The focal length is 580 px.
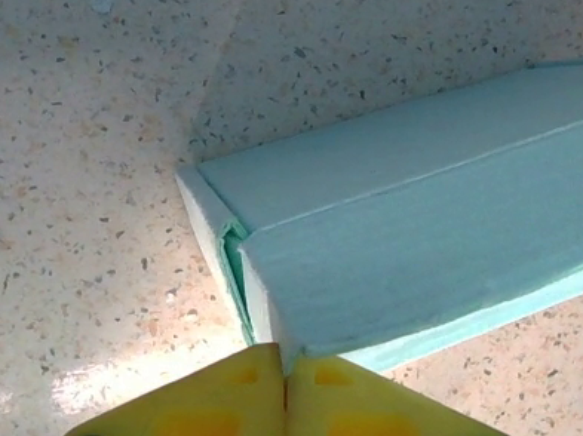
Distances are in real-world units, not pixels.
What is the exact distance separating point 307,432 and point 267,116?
16.0cm

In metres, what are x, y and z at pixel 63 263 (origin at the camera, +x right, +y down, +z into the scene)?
(-0.082, 0.016, 0.207)

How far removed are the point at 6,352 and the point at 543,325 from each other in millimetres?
222

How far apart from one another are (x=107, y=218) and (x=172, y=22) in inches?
2.91

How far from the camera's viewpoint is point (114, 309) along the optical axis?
0.706 feet

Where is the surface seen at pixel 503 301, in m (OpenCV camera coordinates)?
(0.032, 0.013, 0.090)

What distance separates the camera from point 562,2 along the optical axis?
0.234 metres

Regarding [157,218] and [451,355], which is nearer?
[157,218]

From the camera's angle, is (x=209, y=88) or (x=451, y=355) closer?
(x=209, y=88)

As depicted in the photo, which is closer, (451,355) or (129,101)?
(129,101)

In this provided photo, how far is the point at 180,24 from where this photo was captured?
0.199 m

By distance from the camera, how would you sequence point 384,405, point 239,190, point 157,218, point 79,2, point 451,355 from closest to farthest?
point 384,405 < point 239,190 < point 79,2 < point 157,218 < point 451,355

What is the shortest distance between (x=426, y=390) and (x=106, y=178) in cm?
16.0

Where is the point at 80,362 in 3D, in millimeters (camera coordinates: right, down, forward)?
(-78, 53, 216)

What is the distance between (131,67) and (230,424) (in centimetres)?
15.7

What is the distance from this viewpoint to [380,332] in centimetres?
8.7

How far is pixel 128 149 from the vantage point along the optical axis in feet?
0.670

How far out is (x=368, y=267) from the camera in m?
0.097

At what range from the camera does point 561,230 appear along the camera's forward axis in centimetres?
10.0

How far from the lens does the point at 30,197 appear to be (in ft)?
0.655

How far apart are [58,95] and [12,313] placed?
0.080m

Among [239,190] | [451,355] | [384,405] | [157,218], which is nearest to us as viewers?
[384,405]

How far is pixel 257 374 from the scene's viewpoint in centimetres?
8.2
